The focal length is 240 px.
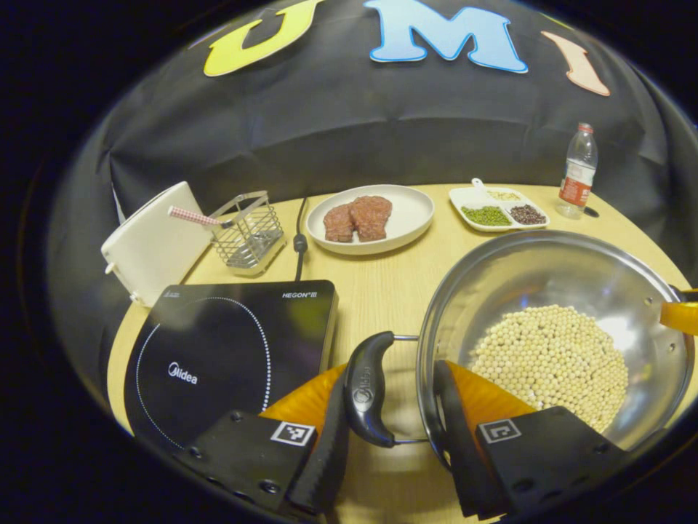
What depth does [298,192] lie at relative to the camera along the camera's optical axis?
56.3 centimetres

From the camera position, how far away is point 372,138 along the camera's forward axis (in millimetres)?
442

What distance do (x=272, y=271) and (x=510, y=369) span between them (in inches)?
13.70

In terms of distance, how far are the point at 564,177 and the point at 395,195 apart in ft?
1.19

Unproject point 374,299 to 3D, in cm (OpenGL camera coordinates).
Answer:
(2.8, -4.9, -26.5)

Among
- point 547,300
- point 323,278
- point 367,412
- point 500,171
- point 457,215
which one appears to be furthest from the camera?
point 500,171

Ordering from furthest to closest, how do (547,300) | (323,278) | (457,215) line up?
(457,215)
(323,278)
(547,300)

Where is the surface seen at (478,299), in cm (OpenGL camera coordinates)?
(11.2, -3.8, -17.9)

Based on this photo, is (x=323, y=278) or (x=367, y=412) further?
(x=323, y=278)

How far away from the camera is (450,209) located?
1.296 feet

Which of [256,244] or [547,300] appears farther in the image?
[256,244]

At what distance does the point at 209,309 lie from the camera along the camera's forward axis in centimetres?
22.2

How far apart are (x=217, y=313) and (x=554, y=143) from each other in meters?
0.77

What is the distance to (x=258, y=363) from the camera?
0.16 metres

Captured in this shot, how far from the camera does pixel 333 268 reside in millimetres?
327

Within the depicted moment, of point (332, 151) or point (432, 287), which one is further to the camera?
point (332, 151)

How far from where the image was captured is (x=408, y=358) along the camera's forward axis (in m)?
0.20

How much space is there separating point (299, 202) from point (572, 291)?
1.870 ft

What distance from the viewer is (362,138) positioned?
1.459 feet

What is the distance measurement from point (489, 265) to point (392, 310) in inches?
4.61

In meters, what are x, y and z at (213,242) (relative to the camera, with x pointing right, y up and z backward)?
(-0.220, 0.035, -0.328)

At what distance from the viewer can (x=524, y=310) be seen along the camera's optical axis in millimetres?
187

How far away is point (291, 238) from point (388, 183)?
276 millimetres
